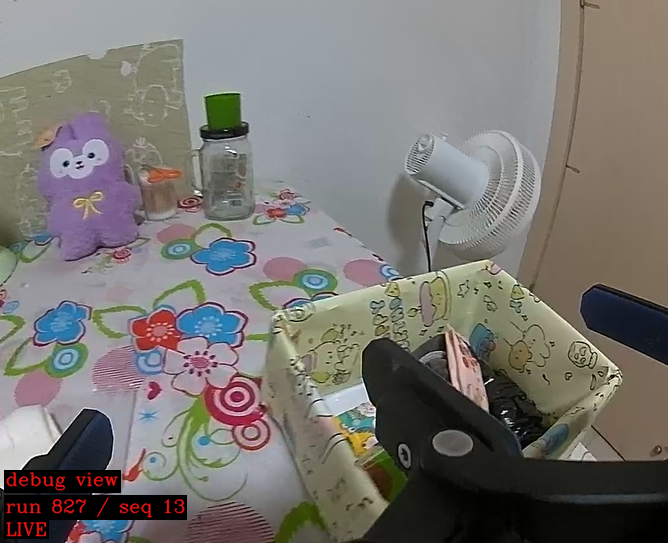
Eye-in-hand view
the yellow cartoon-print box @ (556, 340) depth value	26 cm
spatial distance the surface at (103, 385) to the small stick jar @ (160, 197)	36 cm
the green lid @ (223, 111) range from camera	52 cm
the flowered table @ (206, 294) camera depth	43 cm
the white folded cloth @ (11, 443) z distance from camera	20 cm
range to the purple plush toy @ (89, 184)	47 cm
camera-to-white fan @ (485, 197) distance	76 cm
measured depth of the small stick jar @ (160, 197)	57 cm
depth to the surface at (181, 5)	51 cm
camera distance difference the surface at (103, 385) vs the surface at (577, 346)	6 cm
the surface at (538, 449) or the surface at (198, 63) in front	the surface at (538, 449)
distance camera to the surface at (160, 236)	54 cm
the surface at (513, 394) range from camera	27 cm
